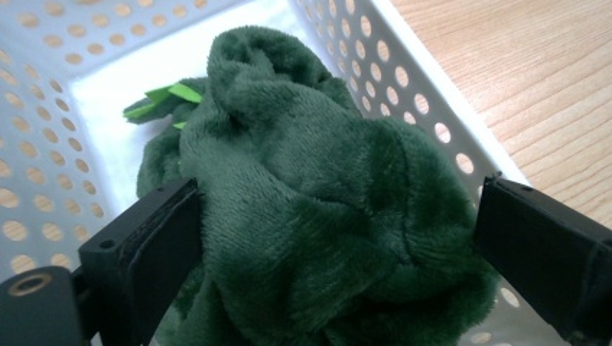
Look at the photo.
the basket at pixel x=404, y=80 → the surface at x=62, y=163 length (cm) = 17
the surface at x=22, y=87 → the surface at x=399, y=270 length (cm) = 20
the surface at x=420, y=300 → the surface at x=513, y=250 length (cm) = 4
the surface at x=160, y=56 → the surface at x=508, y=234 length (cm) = 21
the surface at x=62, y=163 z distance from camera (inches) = 6
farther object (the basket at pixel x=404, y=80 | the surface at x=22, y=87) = surface at x=22, y=87
